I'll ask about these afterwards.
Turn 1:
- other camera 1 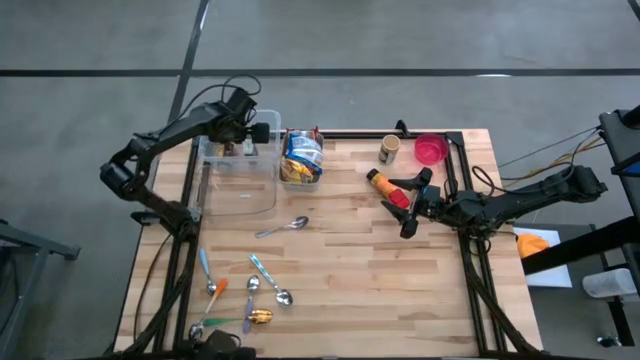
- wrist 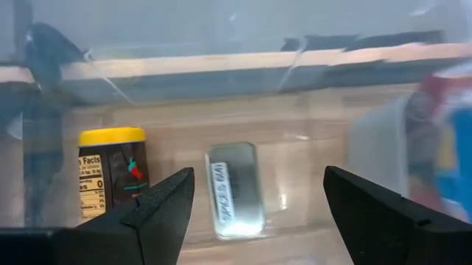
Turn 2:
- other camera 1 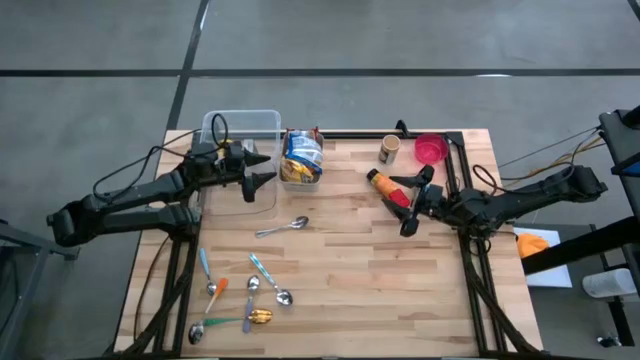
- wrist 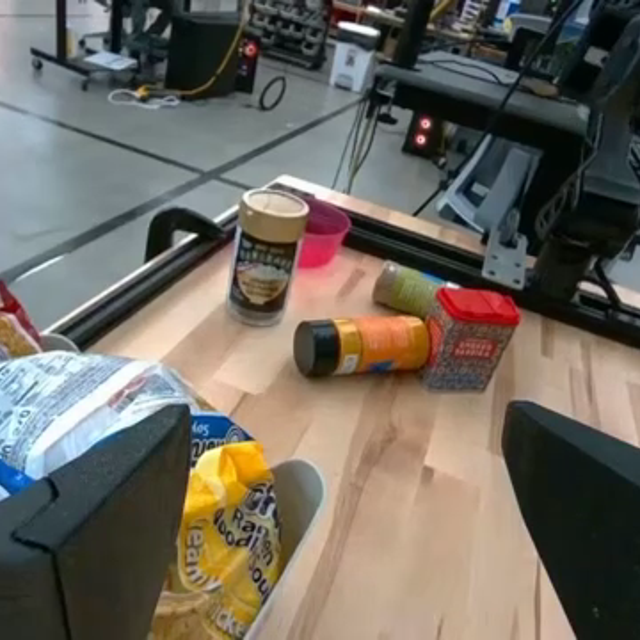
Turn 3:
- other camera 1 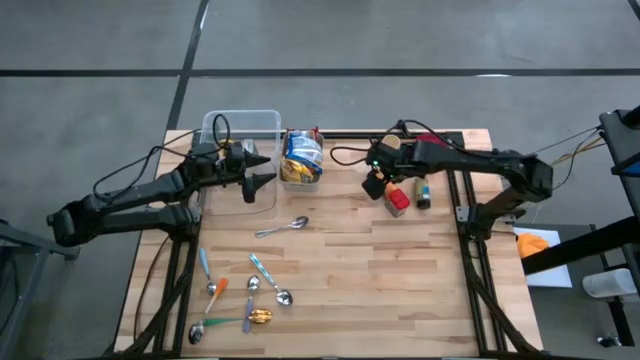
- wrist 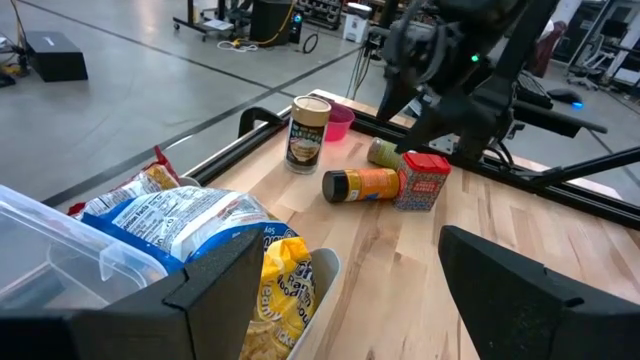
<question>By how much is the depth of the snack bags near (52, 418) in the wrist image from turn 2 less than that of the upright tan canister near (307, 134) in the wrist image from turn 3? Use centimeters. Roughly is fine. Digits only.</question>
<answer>25</answer>
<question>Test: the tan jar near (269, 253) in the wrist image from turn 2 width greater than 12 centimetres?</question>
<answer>no</answer>
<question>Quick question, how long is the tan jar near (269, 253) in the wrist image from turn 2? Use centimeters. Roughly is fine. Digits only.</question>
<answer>12</answer>
